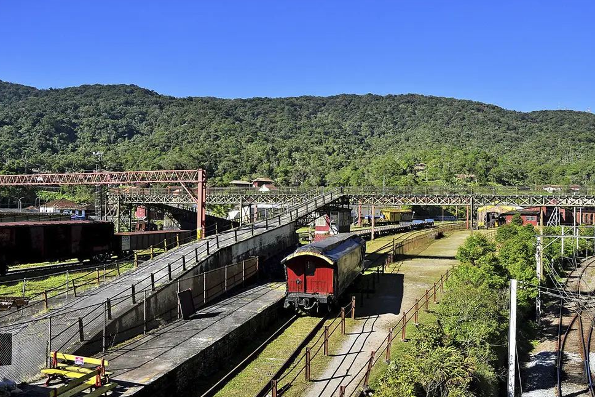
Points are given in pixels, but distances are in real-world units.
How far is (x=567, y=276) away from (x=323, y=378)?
30.7 meters

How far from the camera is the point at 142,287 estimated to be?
1977 centimetres

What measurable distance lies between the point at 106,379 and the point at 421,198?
3954cm

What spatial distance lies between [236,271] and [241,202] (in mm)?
30695

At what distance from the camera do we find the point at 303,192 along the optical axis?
2200 inches

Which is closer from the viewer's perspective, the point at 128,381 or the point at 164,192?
the point at 128,381

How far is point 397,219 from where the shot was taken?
7764cm

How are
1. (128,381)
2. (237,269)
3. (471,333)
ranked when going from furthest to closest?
(237,269), (471,333), (128,381)

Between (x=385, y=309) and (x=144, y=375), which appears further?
(x=385, y=309)

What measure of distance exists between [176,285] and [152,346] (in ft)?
14.8

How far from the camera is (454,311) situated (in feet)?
63.7

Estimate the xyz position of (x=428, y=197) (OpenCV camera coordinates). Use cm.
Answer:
(1260, -5, 4760)

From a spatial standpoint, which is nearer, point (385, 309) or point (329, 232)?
point (385, 309)

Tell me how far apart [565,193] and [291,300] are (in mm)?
35193

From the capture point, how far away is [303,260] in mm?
21479

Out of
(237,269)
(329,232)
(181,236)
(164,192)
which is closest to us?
(237,269)

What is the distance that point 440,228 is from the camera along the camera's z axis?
63.2 metres

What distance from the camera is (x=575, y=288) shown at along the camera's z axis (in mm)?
33216

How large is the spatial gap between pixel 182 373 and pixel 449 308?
11063 millimetres

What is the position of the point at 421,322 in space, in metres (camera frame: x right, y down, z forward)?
(5.20, 5.22, 20.77)

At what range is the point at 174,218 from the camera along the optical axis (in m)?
62.4

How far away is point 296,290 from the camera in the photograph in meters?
21.4

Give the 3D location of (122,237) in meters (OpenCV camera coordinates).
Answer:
(-14.37, 3.23, 40.50)
